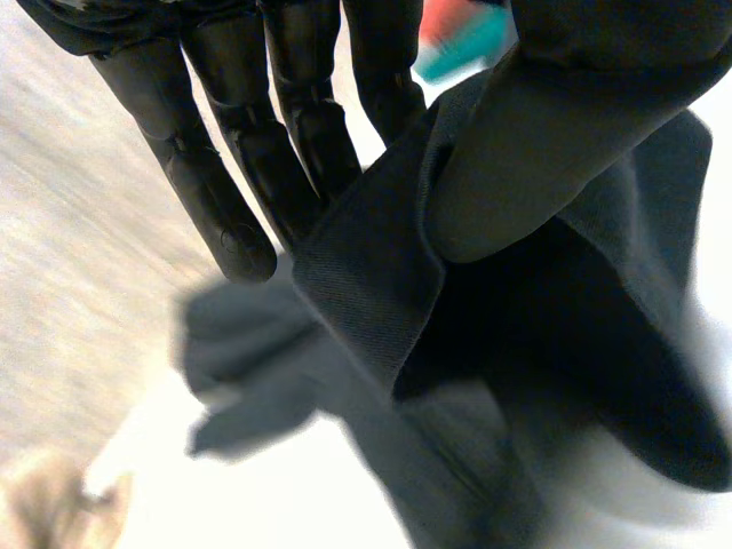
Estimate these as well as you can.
point 23,47 depth (m) = 0.63
distance between point 68,135 and point 93,110 (m) = 0.05
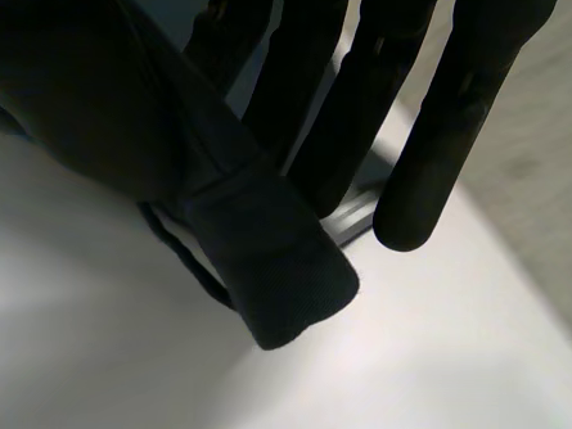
point 476,397 depth (m) = 0.33
distance between point 346,419 and point 476,397 (m) = 0.14
